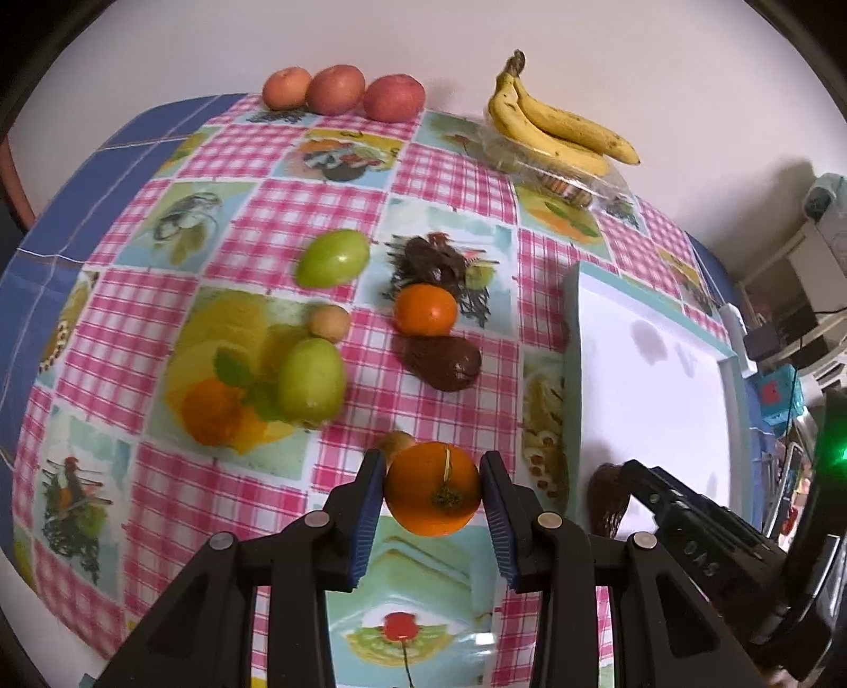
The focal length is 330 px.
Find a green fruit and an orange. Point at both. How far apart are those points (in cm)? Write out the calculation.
Green fruit: at (336, 256), depth ≈ 18.8 cm
Orange: at (424, 309), depth ≈ 18.6 cm
Gap across the image ≈ 6.6 cm
Depth gap = 18.8 - 18.6 = 0.2 cm
Straight-line distance = √(gap across the image² + depth gap²) = √(6.6² + 0.2²) = 6.6 cm
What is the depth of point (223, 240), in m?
0.207
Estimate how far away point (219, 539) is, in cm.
5.9
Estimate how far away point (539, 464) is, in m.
0.201
